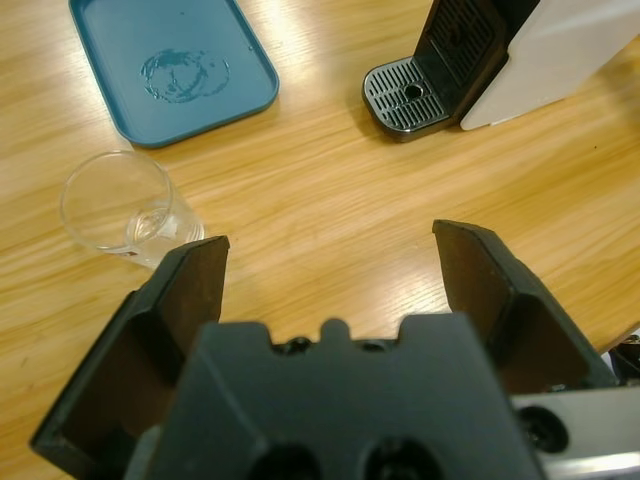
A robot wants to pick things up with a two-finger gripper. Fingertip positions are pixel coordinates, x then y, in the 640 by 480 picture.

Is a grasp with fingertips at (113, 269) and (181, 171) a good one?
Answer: Yes

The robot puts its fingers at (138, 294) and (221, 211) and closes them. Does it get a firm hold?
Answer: No

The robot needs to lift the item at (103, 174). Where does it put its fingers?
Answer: [[74, 249], [172, 170]]

